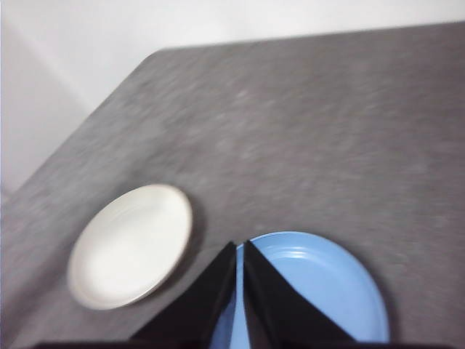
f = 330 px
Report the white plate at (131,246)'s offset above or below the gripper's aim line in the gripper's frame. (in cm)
It's 21.0 cm down.

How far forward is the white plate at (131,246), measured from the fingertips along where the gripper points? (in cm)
About 31.7 cm, forward only.

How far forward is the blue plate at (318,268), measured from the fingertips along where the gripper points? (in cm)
About 20.2 cm, forward only.

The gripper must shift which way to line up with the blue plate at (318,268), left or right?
Right, that's it.

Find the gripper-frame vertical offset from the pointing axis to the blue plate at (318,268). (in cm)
The gripper should go 16.2 cm down.

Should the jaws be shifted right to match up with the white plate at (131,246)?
No

